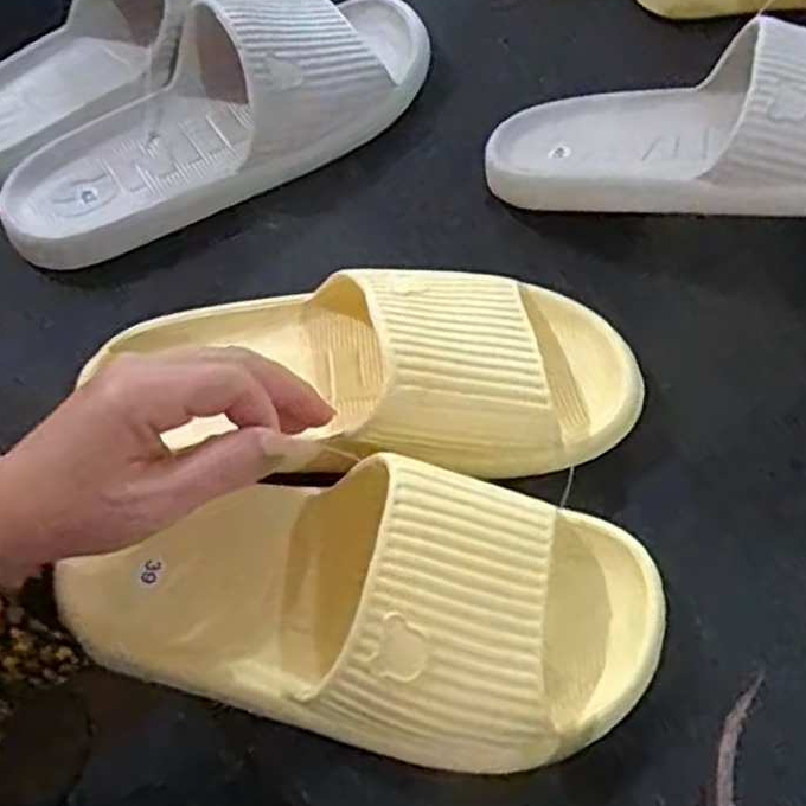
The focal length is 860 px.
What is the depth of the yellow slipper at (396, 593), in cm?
34.0
